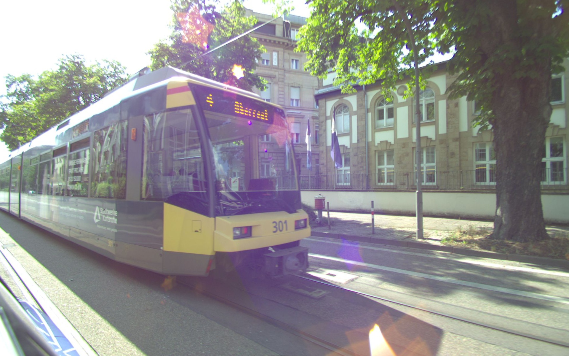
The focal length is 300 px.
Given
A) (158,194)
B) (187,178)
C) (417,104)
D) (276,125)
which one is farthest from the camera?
(417,104)

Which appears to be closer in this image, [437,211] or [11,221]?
[437,211]

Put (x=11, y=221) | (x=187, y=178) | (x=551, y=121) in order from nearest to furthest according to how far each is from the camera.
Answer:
1. (x=187, y=178)
2. (x=551, y=121)
3. (x=11, y=221)

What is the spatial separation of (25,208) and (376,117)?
18.8 meters

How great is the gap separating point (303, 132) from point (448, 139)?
14.8 meters

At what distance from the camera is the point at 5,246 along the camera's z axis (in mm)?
7613

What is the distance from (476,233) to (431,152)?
11.7 m

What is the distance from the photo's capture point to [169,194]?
4202 millimetres

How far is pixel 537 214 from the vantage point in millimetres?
6409

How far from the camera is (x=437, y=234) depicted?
7.99 m

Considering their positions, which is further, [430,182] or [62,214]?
[430,182]

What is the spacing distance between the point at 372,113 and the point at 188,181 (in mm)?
17862

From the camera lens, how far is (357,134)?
20.3m

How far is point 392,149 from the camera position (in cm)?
1898

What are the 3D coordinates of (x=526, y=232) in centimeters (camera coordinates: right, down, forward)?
(541, 118, 648)

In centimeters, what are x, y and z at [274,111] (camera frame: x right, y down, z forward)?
(-8, -99, 462)

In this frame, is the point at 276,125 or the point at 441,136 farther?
the point at 441,136

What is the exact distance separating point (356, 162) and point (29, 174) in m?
17.3

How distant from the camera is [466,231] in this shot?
7912 mm

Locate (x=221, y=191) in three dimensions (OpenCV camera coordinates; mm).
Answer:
(-708, 172, 3587)

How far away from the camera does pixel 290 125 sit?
16.3ft

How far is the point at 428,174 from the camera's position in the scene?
58.3 ft

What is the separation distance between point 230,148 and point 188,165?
2.13ft
